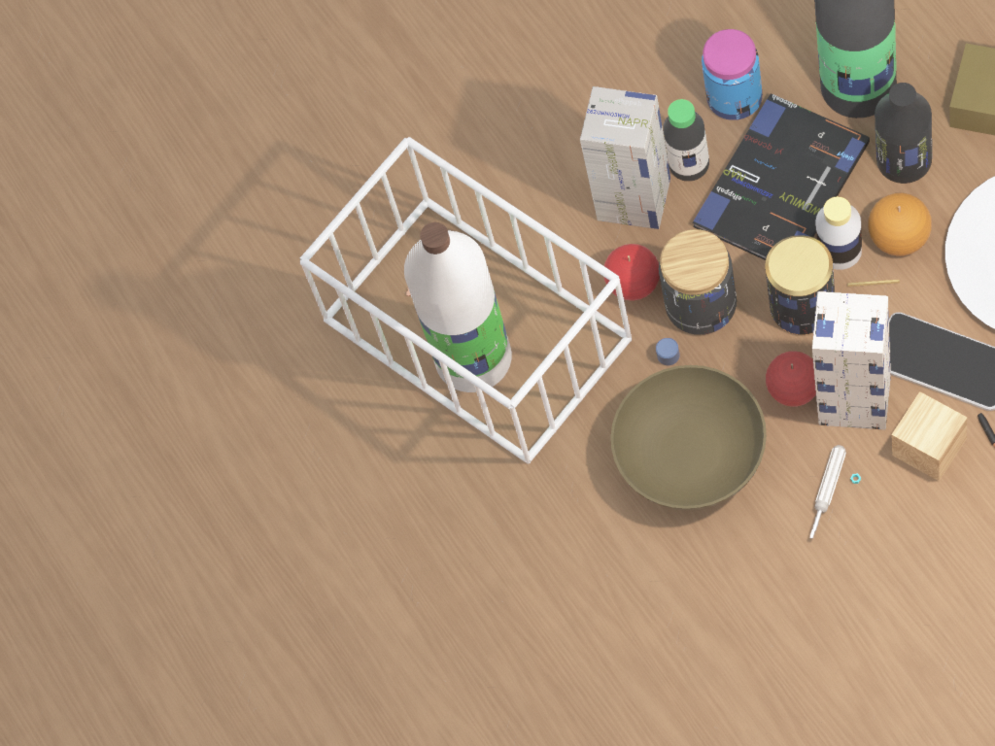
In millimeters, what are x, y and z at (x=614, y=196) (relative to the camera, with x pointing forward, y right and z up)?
(3655, 132, 199)

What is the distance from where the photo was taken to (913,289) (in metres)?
3.637

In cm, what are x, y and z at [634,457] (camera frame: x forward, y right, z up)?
(358.0, 15.1, -9.4)

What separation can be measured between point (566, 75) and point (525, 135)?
9.2 cm

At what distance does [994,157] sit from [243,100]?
887 millimetres

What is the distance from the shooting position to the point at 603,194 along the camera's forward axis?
3656mm

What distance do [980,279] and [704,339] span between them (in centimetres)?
31.6

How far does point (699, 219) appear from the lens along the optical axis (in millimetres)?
3695

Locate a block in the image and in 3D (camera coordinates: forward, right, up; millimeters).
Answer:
(929, 436), at (3499, 467, -69)

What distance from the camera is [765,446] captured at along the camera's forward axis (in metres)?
3.531

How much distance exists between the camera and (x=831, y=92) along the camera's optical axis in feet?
12.161

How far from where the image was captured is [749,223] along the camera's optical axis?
3684 mm

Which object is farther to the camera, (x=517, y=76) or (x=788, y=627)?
(x=517, y=76)

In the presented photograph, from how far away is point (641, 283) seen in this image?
3630 mm

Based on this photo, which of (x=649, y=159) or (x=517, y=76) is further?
(x=517, y=76)

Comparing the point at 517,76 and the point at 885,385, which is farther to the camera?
the point at 517,76

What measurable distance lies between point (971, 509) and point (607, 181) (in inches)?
21.43

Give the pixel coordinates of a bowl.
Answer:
(688, 437)

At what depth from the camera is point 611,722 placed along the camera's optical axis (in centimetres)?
347.4
